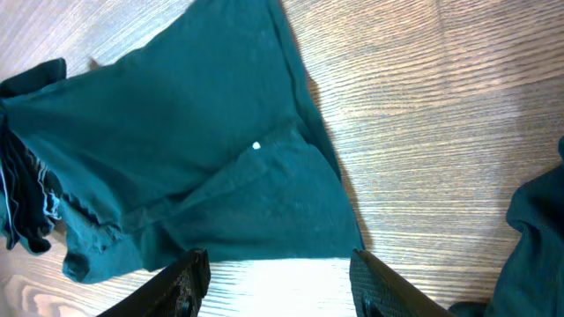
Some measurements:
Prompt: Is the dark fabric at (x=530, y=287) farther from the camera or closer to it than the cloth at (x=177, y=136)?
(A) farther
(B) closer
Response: B

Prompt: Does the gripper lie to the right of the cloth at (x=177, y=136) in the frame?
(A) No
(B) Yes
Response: B

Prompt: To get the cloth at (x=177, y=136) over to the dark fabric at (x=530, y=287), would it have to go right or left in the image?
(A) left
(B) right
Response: B

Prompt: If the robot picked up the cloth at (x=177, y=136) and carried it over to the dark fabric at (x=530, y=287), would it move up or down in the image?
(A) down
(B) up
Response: A

